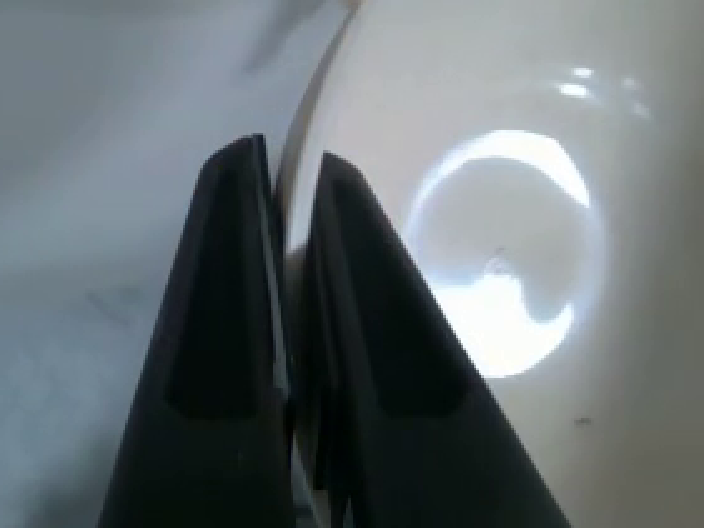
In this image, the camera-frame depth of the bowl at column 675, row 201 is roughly 18.8 cm.
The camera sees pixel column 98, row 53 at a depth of 28.4 cm.
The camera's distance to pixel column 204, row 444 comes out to 7.8 cm.
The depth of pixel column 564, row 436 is 18.6 cm.
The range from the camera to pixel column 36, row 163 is 37.1 cm.
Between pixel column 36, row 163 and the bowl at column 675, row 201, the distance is 28.6 cm.
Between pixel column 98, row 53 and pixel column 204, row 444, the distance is 23.9 cm.
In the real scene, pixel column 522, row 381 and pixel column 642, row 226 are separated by 4.2 cm, point to point.
